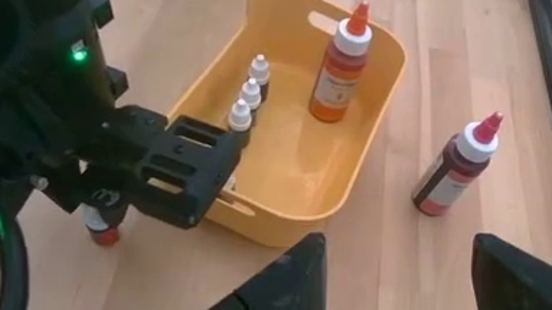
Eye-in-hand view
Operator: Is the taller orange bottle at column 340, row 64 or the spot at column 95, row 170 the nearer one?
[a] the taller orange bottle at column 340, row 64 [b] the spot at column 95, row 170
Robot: [b]
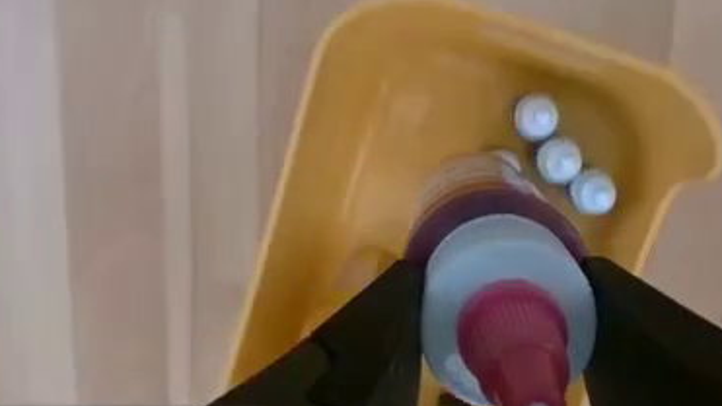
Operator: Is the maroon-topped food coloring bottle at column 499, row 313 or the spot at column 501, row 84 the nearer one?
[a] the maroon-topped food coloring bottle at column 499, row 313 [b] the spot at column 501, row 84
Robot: [a]
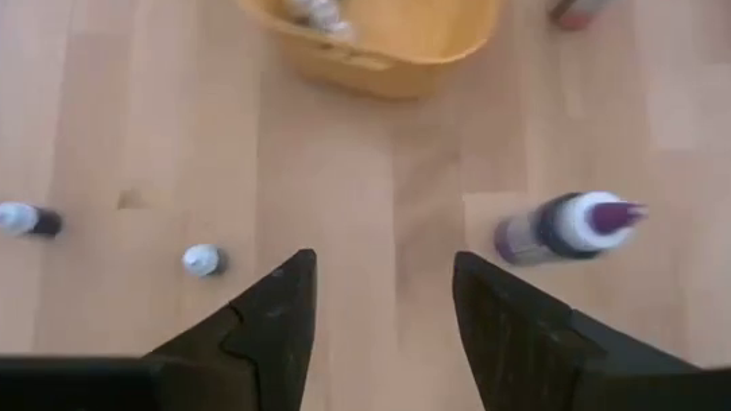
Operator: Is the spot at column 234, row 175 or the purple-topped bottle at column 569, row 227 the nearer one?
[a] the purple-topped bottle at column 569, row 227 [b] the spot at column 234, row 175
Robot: [a]
